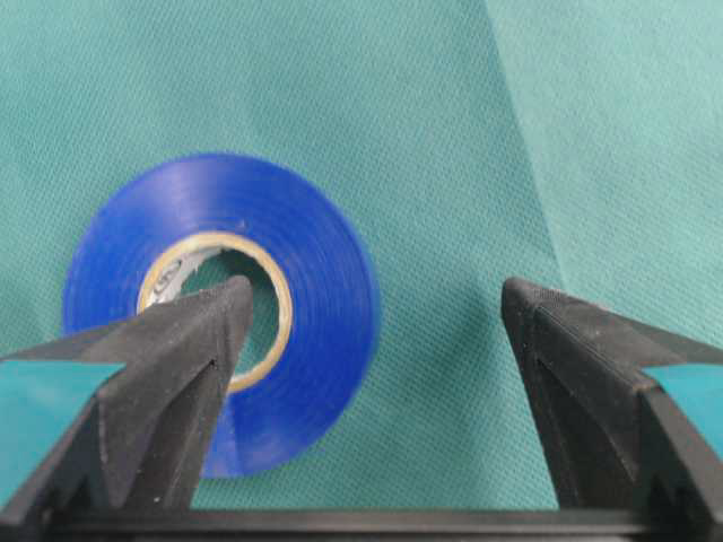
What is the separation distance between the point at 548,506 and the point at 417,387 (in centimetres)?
4.1

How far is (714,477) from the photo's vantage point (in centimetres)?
8.6

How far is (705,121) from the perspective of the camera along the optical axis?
0.548 feet

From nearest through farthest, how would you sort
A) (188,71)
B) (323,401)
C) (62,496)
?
(62,496), (323,401), (188,71)

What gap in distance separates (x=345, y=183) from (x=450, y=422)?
63mm

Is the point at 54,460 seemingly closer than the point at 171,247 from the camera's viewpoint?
Yes

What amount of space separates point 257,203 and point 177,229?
0.060ft

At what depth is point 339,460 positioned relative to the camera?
17.4cm

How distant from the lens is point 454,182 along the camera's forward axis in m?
0.17

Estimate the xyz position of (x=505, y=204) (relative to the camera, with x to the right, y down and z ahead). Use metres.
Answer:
(0.037, -0.015, 0.172)

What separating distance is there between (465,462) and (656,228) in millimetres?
71

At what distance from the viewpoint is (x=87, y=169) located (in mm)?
184

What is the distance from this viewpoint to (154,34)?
0.598ft

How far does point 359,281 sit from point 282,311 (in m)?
0.02

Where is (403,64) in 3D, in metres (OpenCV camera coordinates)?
(0.013, -0.049, 0.175)

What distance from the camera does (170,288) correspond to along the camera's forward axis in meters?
0.17

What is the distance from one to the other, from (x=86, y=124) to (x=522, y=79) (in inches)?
4.32

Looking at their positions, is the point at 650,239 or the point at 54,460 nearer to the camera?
the point at 54,460

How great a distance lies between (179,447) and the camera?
13.2 centimetres

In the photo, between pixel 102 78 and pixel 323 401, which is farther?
pixel 102 78

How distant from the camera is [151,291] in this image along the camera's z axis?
16.0cm

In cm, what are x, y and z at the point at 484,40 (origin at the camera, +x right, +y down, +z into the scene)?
(3.2, -5.4, 17.3)

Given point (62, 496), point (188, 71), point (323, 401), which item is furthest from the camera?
point (188, 71)
